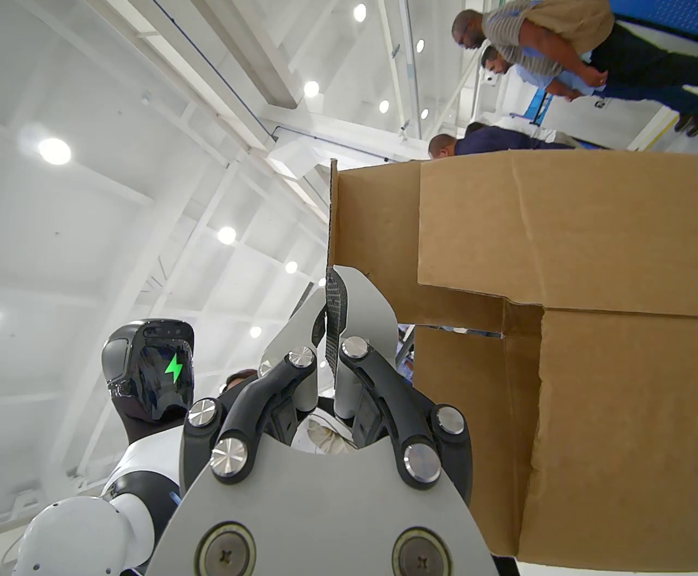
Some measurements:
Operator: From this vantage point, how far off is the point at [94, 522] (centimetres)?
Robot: 26.5 cm
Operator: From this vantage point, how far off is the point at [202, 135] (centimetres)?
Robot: 329.7 cm
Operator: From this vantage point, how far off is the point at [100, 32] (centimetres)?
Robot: 219.6 cm
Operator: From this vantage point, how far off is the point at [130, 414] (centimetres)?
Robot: 50.3 cm
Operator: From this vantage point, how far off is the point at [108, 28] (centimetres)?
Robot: 222.7 cm
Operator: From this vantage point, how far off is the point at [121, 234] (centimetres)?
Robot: 306.4 cm
